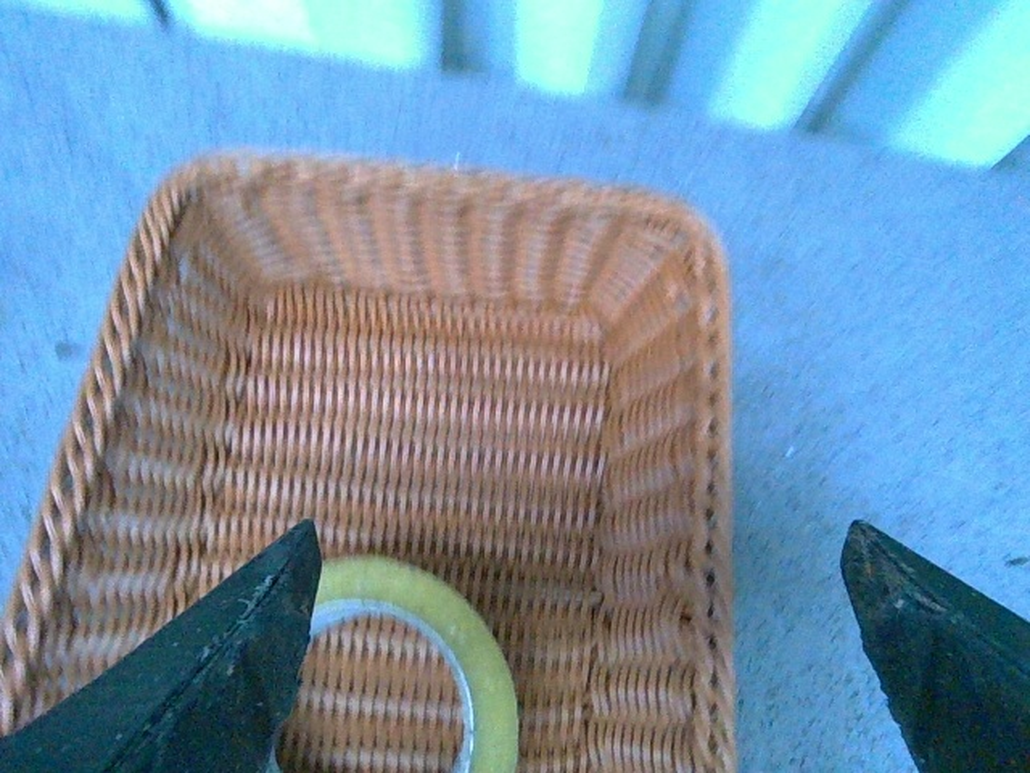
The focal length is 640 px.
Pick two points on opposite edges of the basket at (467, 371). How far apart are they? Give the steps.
True size: about 23.4 cm
Opposite edges: (64, 438), (729, 487)
Size in the image = sqrt((729 - 64)^2 + (487 - 438)^2) = 667 px
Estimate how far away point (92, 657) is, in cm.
22.4
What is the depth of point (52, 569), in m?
0.21
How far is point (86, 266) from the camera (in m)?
0.32
